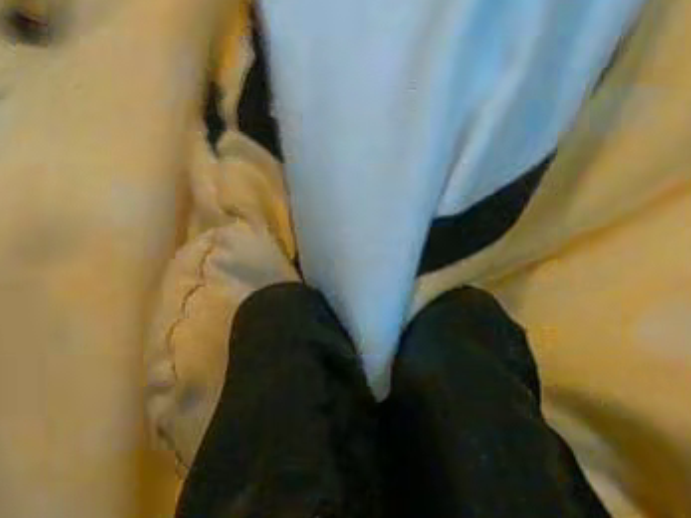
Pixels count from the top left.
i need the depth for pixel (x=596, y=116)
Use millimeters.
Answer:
105 millimeters
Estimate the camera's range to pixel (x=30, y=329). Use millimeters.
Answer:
133 millimeters
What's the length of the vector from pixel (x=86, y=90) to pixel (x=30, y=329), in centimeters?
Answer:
4.6 centimeters
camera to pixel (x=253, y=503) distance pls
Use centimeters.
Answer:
6.1 centimeters
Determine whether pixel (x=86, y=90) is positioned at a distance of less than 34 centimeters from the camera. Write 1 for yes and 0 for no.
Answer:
1
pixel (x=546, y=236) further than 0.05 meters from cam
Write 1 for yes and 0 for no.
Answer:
1
